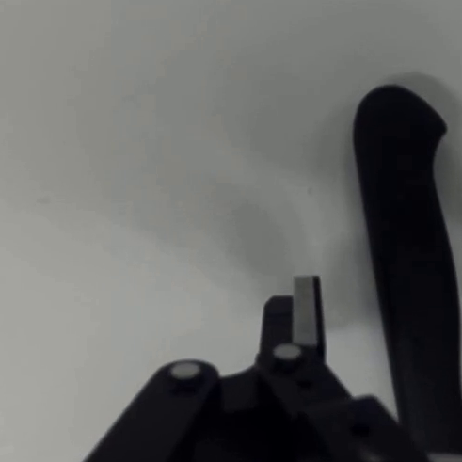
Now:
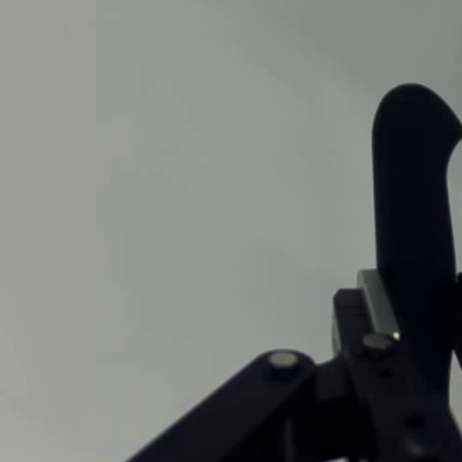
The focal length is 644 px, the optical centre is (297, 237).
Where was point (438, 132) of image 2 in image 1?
moved
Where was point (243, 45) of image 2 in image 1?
out of view
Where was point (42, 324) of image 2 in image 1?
out of view
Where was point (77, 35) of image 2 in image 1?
out of view
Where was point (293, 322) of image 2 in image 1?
out of view
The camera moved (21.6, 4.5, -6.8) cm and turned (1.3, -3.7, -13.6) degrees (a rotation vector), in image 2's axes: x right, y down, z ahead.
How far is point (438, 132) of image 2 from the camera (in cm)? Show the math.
Match in image 1: it moved, so can't triangulate
Depth by eye ≈ 17.5 cm
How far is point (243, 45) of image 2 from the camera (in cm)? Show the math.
Match in image 1: out of view, so can't triangulate
Depth by eye ≈ 23.4 cm
